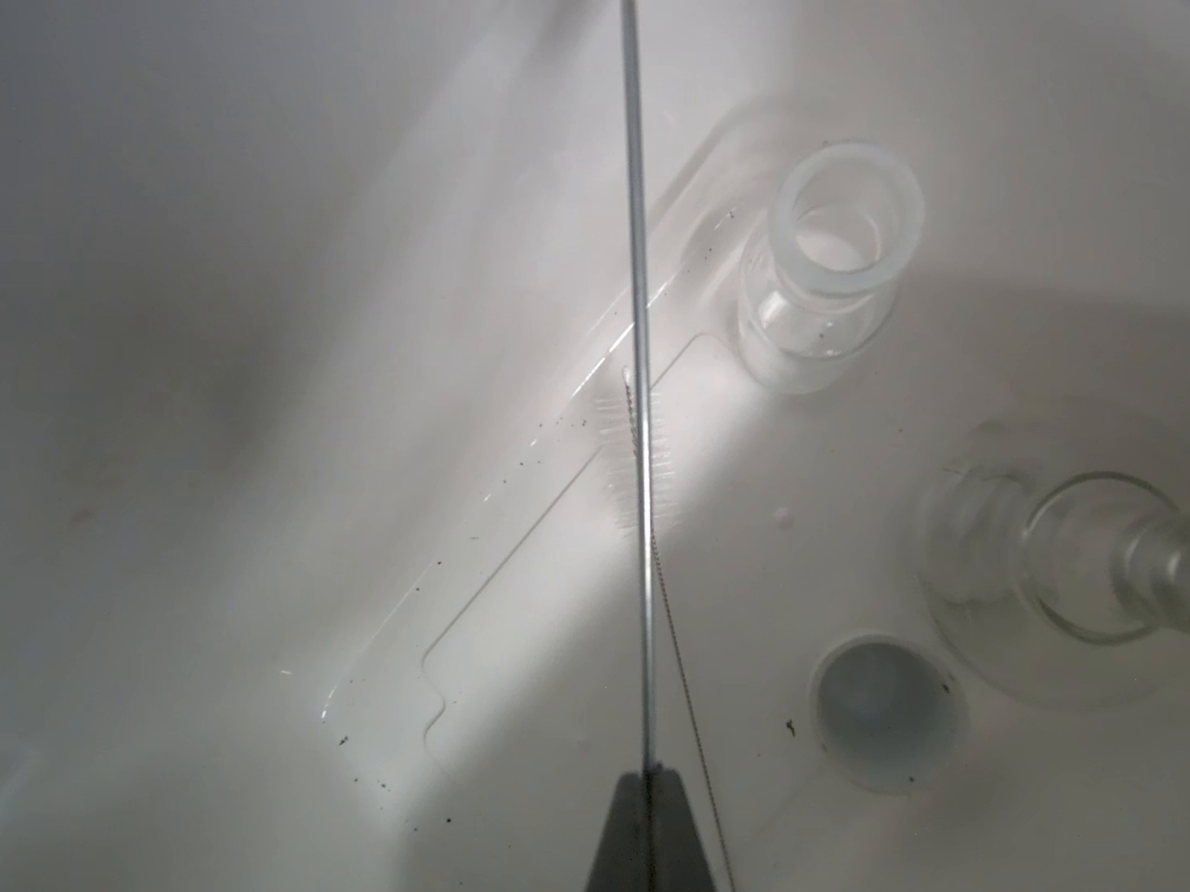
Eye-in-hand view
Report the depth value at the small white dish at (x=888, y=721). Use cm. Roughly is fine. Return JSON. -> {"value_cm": 20}
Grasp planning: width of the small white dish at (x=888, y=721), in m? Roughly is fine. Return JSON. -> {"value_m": 0.05}
